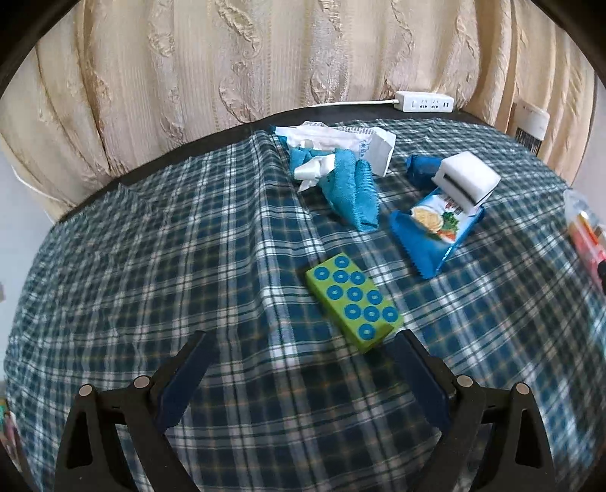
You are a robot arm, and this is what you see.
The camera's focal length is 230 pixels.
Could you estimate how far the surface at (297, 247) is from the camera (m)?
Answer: 0.171
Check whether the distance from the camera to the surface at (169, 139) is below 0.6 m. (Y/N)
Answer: Y
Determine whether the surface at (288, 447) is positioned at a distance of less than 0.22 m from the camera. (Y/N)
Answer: Y
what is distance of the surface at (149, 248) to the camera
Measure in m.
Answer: 0.197
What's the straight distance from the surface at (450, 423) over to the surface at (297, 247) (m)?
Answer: 0.146
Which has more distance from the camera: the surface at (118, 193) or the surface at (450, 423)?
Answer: surface at (118, 193)
